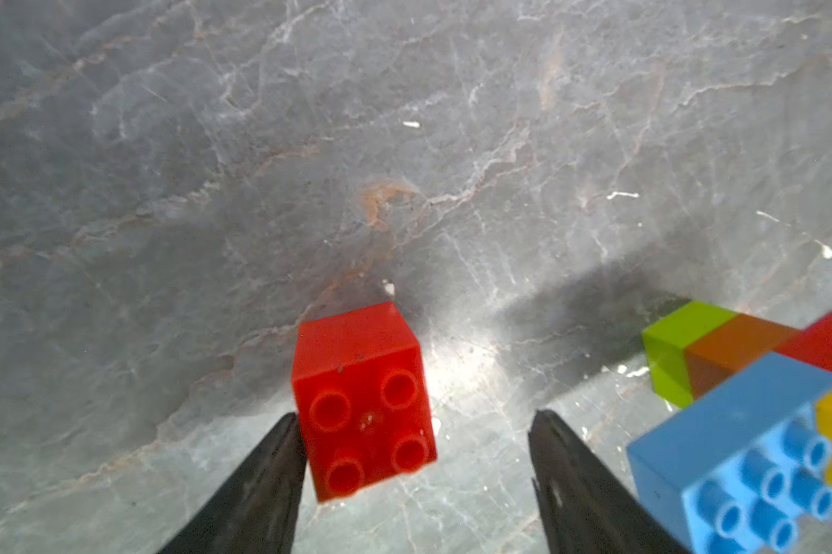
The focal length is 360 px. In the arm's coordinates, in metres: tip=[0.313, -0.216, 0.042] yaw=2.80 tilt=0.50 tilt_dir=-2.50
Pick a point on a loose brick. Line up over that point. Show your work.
Loose brick: pixel (364, 398)
Going straight down, the gripper lands at: (417, 442)
Error right in the picture ≈ -0.014 m
Error up in the picture ≈ 0.015 m
Picture right, in the arm's axes = (cos(yaw), sin(yaw)) = (cos(2.80), sin(2.80)) = (-0.942, 0.335)
Picture up, in the arm's axes = (-sin(yaw), cos(yaw)) = (-0.335, -0.942)
Move = error right · picture right + error up · picture up = -0.014 · (-0.942, 0.335) + 0.015 · (-0.335, -0.942) = (0.008, -0.019) m
Goal = tip + move = (0.313, -0.216) + (0.008, -0.019) = (0.321, -0.235) m
Length of the move = √(0.008² + (-0.019)²) = 0.021 m
Lined up already (within 0.02 m)? 0.021 ≥ 0.02, so no
